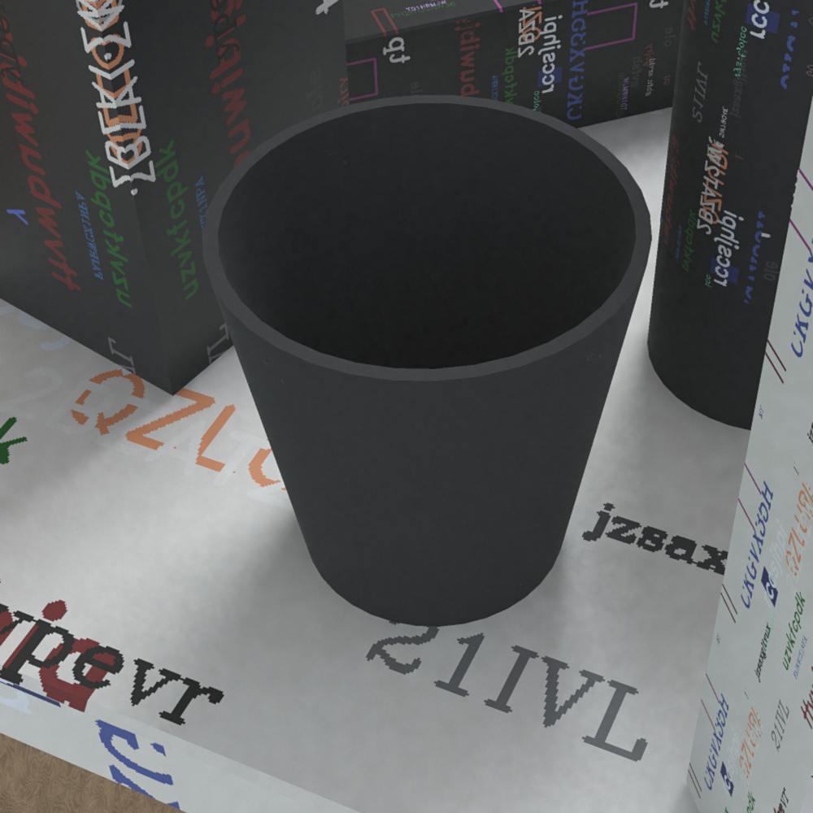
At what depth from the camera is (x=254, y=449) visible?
380 mm

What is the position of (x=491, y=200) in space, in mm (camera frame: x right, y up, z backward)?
(18, 45, -337)

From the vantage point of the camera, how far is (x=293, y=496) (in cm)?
32.8

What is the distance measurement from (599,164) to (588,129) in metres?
0.16

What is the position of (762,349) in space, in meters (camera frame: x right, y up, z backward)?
(0.082, 0.013, -0.360)

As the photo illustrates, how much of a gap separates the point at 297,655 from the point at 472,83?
18.6 cm

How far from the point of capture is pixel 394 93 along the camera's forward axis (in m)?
0.44

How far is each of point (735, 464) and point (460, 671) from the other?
8.9 cm

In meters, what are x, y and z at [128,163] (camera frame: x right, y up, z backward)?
(-0.061, 0.053, -0.341)

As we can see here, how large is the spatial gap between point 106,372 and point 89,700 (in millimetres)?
100

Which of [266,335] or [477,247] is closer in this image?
[266,335]

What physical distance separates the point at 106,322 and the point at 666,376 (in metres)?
0.14

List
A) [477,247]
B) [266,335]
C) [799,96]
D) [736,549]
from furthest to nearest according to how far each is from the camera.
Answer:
[477,247] > [799,96] > [266,335] > [736,549]

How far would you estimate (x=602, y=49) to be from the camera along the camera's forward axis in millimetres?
450

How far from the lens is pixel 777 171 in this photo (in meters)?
0.33

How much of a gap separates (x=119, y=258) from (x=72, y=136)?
0.03m

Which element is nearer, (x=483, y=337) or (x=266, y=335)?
(x=266, y=335)

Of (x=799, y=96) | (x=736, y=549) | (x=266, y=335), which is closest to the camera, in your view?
(x=736, y=549)

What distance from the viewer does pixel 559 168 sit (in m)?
0.32

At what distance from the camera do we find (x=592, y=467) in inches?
14.66

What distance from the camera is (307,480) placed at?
31.1 cm

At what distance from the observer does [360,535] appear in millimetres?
316

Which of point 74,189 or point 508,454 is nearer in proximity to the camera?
point 508,454
